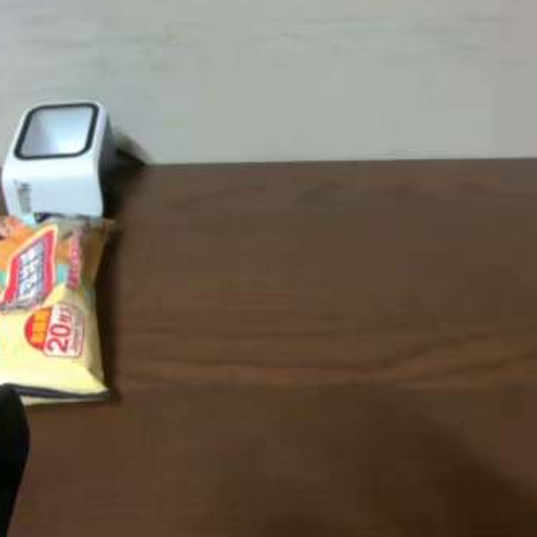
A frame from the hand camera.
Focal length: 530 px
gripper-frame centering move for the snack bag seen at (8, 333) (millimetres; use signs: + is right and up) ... -160, -100
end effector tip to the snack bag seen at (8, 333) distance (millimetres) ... 260
